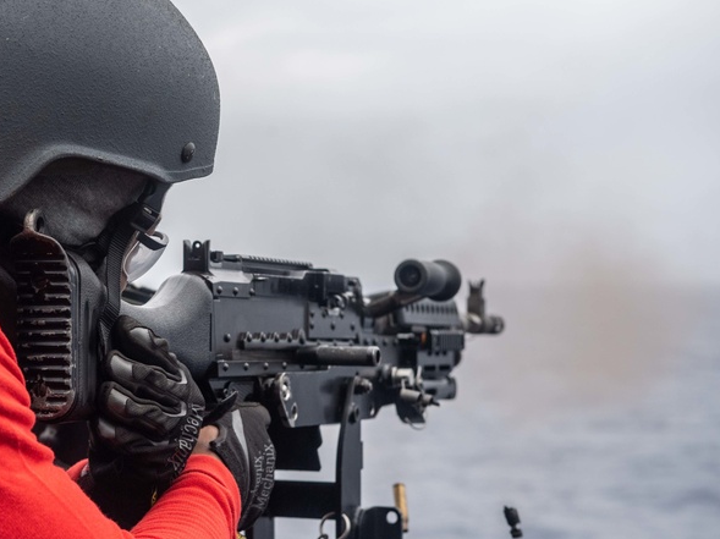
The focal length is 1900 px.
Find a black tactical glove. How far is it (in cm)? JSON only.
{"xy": [139, 422], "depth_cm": 139.2}
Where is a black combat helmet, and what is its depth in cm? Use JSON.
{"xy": [32, 73], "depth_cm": 135.4}
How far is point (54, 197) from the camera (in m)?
1.379
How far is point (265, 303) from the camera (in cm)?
192.9
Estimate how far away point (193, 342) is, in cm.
176.0
